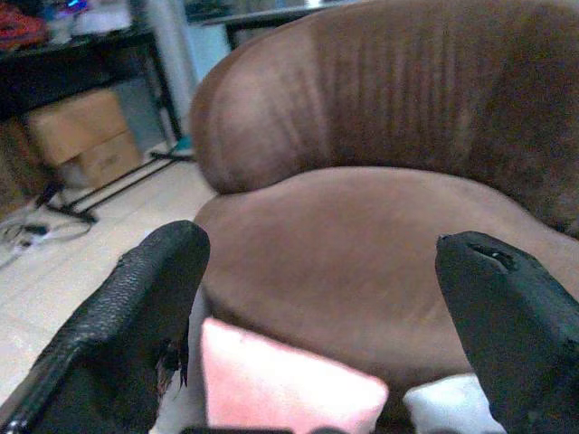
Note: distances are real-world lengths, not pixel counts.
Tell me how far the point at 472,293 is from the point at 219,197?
79.1cm

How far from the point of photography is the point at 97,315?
6.0cm

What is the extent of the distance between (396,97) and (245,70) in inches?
13.24

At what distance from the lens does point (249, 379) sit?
48.0 cm

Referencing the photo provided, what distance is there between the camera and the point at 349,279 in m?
0.52

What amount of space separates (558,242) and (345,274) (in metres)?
0.34

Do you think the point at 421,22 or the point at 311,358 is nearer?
the point at 311,358

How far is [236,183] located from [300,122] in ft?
0.68

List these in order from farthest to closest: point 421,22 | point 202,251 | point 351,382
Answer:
point 421,22 → point 351,382 → point 202,251

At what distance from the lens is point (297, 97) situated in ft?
2.78

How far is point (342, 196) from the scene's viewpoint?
28.17 inches

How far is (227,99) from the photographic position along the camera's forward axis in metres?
0.78

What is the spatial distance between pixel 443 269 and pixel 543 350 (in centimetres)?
3.8

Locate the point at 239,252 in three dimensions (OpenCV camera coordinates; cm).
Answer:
(-9.0, 5.7, 61.9)

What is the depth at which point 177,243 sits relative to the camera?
8.2 cm

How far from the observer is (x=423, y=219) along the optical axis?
61.8 cm

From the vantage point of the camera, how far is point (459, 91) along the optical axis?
739mm

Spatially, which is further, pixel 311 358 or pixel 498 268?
pixel 311 358

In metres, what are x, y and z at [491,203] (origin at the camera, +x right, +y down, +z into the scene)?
(0.365, -0.027, 0.675)

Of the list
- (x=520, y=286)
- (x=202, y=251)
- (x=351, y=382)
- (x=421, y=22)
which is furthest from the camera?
(x=421, y=22)

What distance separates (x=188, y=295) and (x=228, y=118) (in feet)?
2.43

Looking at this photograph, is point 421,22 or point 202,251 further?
point 421,22

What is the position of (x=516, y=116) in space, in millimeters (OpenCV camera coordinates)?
(397, -182, 653)
